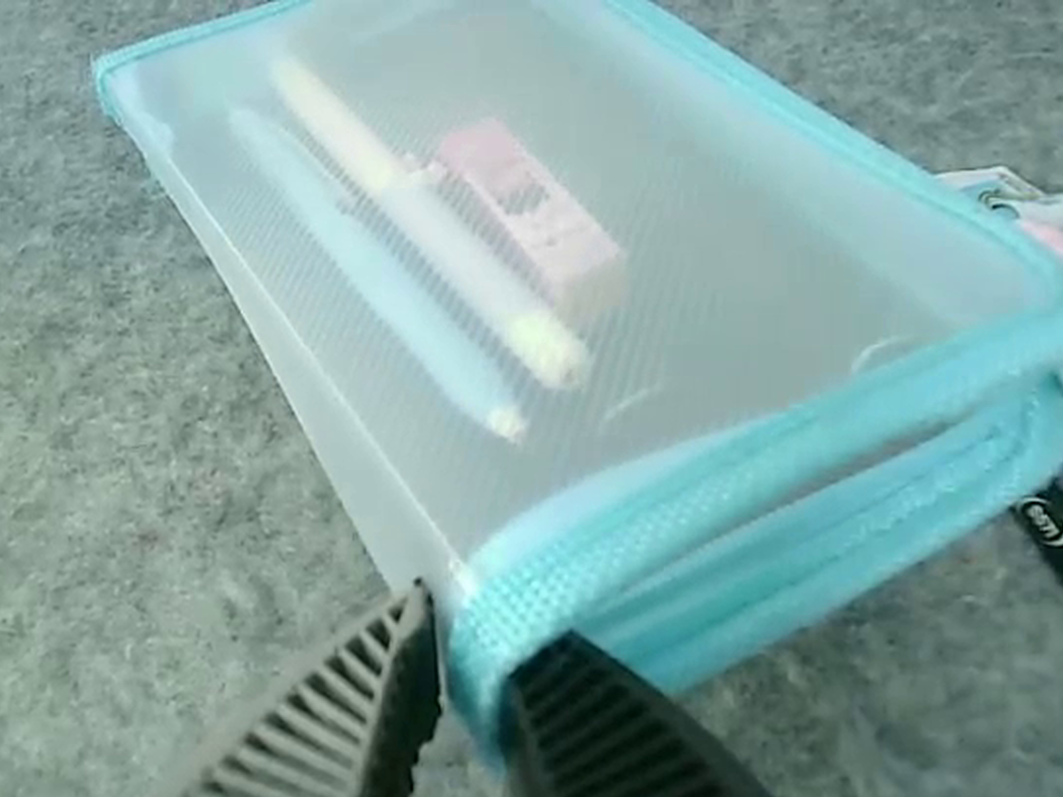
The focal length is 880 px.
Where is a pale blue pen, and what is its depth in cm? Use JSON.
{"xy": [453, 361], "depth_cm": 17.9}
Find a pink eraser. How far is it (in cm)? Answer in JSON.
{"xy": [531, 216], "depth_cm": 19.8}
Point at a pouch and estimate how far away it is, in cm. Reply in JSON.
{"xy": [648, 363], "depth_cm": 17.4}
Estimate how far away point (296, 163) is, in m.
0.22
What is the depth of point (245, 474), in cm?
19.9
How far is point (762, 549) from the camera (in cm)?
14.2
